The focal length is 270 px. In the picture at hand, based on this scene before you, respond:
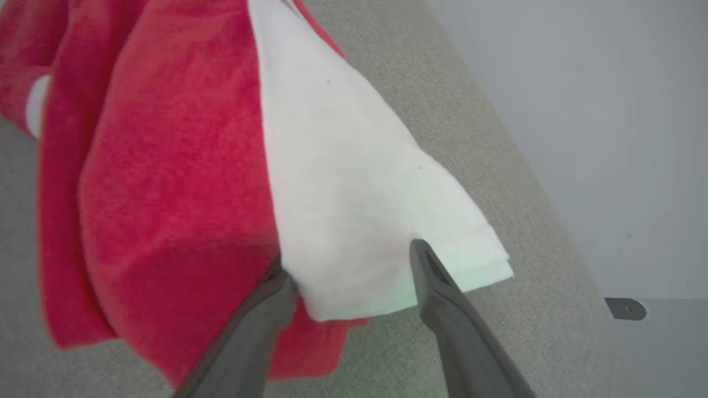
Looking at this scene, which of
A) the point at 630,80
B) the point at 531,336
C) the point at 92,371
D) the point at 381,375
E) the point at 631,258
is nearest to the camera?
the point at 92,371

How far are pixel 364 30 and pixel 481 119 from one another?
13.7 cm

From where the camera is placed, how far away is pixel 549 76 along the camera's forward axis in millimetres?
341

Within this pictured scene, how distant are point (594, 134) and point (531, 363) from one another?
0.299 m

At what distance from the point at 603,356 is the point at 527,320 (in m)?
0.118

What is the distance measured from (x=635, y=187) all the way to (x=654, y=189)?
0.060ft

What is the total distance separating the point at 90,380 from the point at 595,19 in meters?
0.498

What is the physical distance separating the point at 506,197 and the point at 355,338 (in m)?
0.184

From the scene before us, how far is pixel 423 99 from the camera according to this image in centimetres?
23.6

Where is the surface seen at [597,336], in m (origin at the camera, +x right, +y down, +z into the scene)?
(0.234, 0.133, 0.250)

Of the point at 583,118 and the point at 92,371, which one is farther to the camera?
the point at 583,118

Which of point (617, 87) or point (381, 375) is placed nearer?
point (381, 375)

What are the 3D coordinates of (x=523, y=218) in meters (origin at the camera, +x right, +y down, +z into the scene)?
(0.157, 0.019, 0.248)

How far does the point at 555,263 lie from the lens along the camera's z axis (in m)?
0.249

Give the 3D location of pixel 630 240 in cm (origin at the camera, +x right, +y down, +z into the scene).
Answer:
(38.9, 6.1, 36.5)

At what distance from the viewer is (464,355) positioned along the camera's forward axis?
6.4 cm

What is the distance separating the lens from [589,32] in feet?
0.951

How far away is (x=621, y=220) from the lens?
0.360 m

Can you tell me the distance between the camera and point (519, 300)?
0.706 ft

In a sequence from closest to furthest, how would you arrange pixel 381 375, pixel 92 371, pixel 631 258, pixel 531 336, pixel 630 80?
pixel 92 371 < pixel 381 375 < pixel 531 336 < pixel 630 80 < pixel 631 258

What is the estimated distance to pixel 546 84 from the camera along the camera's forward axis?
1.140 feet

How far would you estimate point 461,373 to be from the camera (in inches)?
2.43
